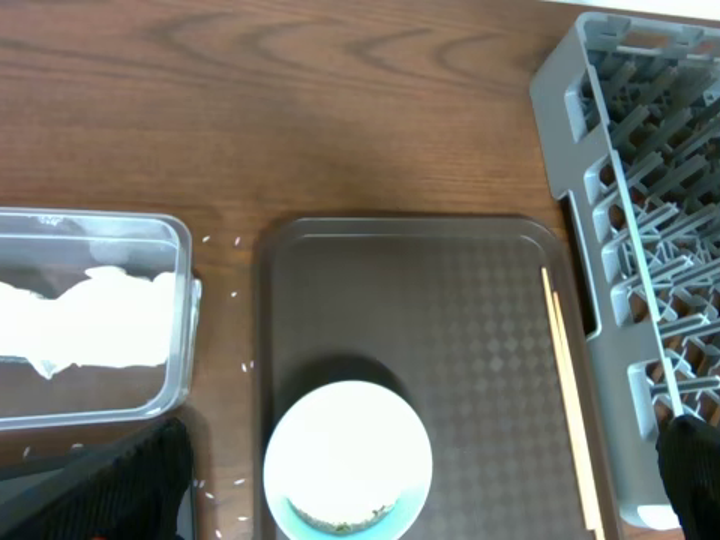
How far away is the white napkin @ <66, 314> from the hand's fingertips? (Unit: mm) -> 365 millimeters
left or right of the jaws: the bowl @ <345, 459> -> left
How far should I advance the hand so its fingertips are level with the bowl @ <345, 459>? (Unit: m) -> 0.204 meters
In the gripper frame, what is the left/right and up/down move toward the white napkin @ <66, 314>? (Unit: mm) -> left 262 millimeters and down 111 millimeters
